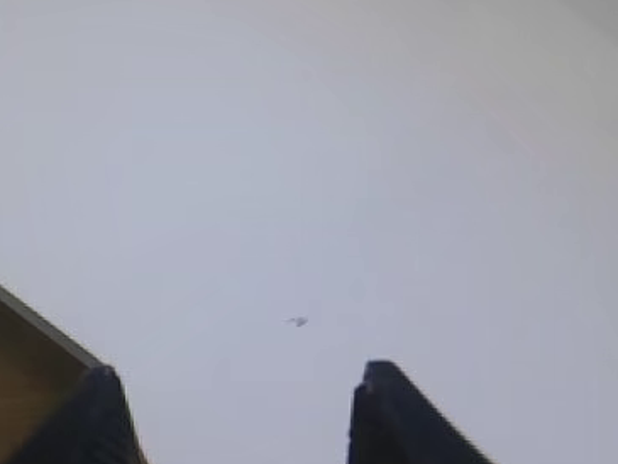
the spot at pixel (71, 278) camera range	387 mm.
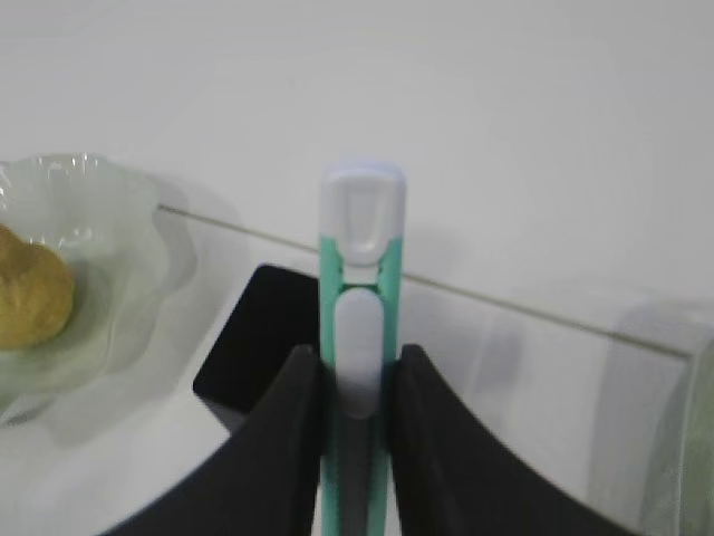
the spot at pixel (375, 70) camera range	535 mm.
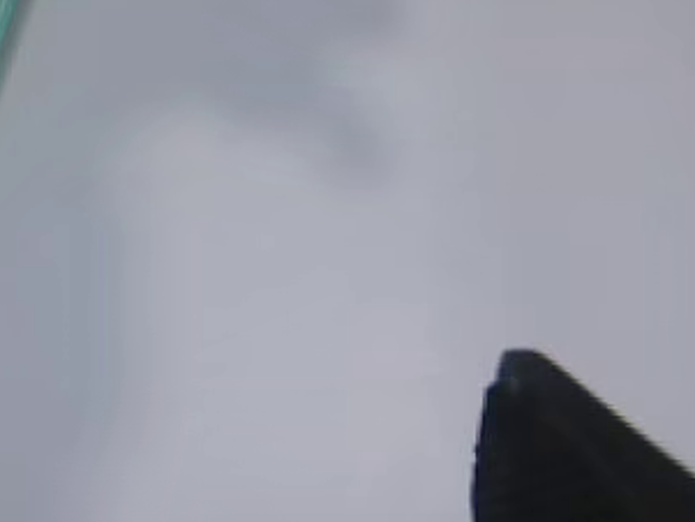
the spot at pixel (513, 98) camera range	293 mm.
